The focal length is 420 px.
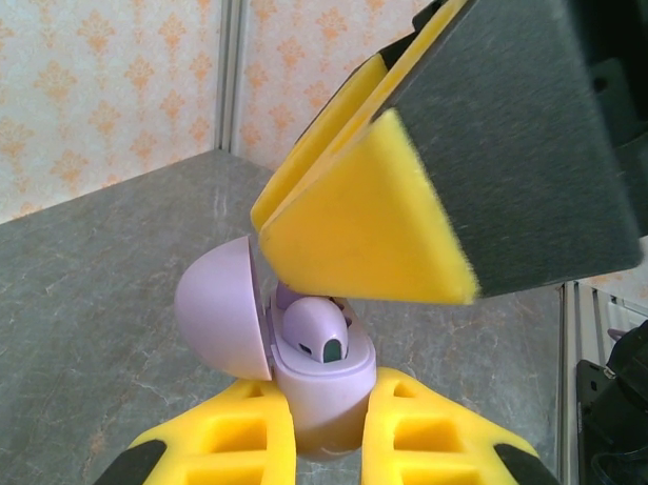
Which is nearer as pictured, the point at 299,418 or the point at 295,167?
the point at 299,418

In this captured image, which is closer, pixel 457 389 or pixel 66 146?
pixel 457 389

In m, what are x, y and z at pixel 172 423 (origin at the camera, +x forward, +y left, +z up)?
(0.067, 0.025, -0.030)

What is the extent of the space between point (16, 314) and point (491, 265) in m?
0.503

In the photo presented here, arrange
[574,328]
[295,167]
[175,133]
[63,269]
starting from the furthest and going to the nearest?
1. [175,133]
2. [574,328]
3. [63,269]
4. [295,167]

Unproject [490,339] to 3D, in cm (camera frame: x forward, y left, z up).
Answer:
(53.7, -21.6, -12.6)

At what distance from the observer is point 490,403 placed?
1.472 ft

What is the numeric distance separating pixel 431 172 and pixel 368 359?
3.7 cm

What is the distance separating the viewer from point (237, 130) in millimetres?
896

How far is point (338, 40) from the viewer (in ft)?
2.365

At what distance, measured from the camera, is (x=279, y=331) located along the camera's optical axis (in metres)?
0.084

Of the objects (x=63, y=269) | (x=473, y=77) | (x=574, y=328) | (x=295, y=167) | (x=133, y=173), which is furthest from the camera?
(x=133, y=173)

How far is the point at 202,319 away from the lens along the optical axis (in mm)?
74

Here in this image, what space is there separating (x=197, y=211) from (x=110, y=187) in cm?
15.1

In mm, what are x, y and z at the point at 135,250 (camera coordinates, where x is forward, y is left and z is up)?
(546, 250, -11)

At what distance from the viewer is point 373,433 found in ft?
0.213

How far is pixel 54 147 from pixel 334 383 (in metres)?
0.669

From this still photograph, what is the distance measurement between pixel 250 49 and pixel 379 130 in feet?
2.762

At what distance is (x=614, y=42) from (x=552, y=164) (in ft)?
0.105

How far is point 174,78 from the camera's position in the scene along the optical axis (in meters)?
0.738

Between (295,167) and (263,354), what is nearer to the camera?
(263,354)

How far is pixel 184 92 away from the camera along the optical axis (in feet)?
2.529

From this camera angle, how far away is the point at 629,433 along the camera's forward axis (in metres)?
0.404
